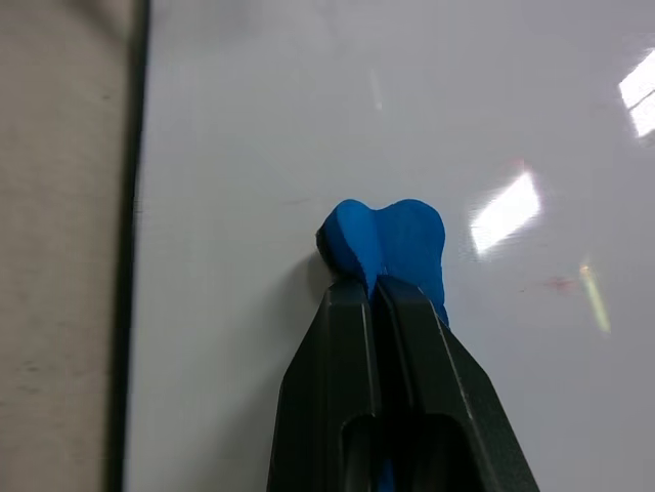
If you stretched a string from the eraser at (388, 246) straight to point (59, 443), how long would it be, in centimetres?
9.7 cm.
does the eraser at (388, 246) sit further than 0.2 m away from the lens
No.
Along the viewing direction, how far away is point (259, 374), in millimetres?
104 mm.
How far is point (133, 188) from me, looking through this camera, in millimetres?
139 mm.
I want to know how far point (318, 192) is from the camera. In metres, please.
0.127 m.
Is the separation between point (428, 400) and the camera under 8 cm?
Yes.
